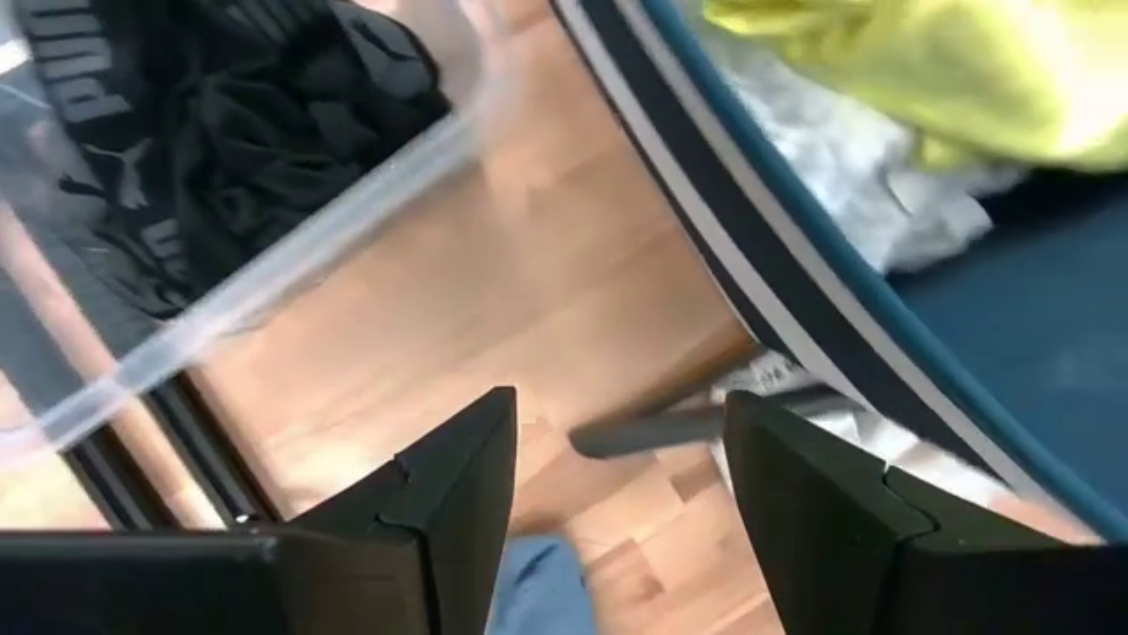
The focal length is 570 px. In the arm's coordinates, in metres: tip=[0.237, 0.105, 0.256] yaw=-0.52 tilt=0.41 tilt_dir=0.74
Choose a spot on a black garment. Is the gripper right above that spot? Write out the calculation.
Black garment: at (237, 104)
Where the gripper would land: (531, 370)
Offset right in the image ≈ -0.138 m
Offset up in the image ≈ 0.123 m
Image right, in the arm's axes = (cos(yaw), sin(yaw)) = (cos(-0.52), sin(-0.52)) = (0.868, -0.497)
Image up, in the arm's axes = (-sin(yaw), cos(yaw)) = (0.497, 0.868)
Move = offset right × image right + offset up × image up = -0.138 × (0.868, -0.497) + 0.123 × (0.497, 0.868) = (-0.059, 0.175) m
Target = tip + move = (0.237, 0.105) + (-0.059, 0.175) = (0.178, 0.280) m
Distance to move = √((-0.059)² + 0.175²) = 0.185 m
Lined up (within 0.02 m)? 0.185 ≥ 0.02, so no
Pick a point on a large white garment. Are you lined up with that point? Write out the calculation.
Large white garment: at (906, 212)
Where the gripper would land: (531, 370)
Offset right in the image ≈ 0.192 m
Offset up in the image ≈ 0.085 m
Image right, in the arm's axes = (cos(yaw), sin(yaw)) = (cos(-0.52), sin(-0.52)) = (0.868, -0.497)
Image up, in the arm's axes = (-sin(yaw), cos(yaw)) = (0.497, 0.868)
Move = offset right × image right + offset up × image up = 0.192 × (0.868, -0.497) + 0.085 × (0.497, 0.868) = (0.209, -0.022) m
Target = tip + move = (0.237, 0.105) + (0.209, -0.022) = (0.446, 0.083) m
Distance to move = √(0.209² + (-0.022)²) = 0.210 m
Lined up (within 0.02 m)? 0.210 ≥ 0.02, so no
